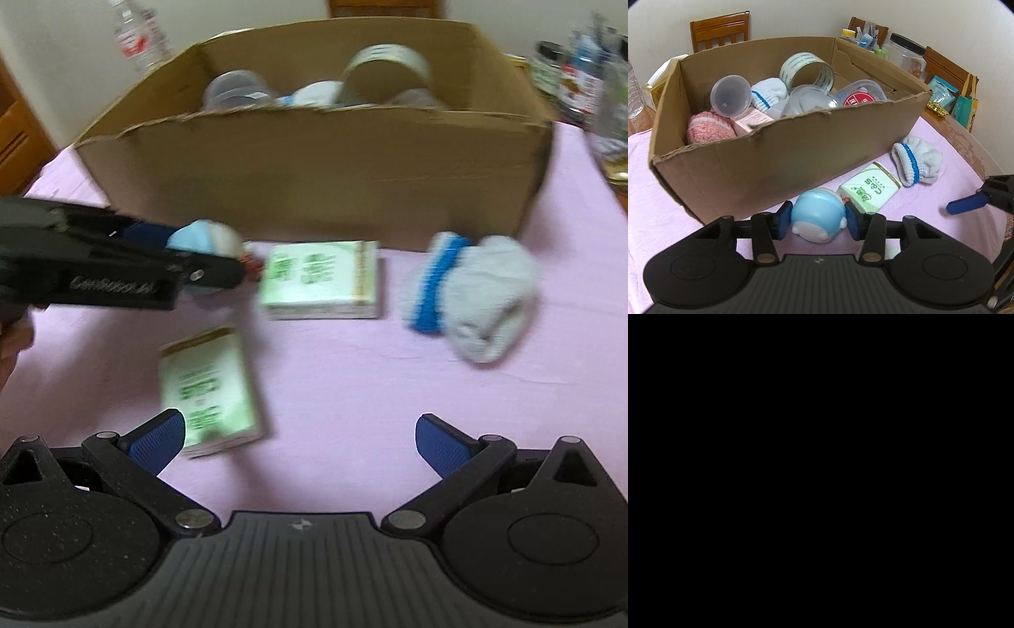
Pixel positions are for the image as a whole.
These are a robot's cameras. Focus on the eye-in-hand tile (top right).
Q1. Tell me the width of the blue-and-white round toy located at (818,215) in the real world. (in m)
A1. Probably around 0.040 m.

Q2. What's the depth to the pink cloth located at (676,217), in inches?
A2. 5.2 in or so.

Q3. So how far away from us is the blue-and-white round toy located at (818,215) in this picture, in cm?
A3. Around 11.8 cm.

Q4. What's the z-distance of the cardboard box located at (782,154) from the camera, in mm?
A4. It's roughly 115 mm from the lens.

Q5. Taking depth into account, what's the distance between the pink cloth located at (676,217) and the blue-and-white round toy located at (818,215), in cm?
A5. Roughly 14.4 cm in a straight line.

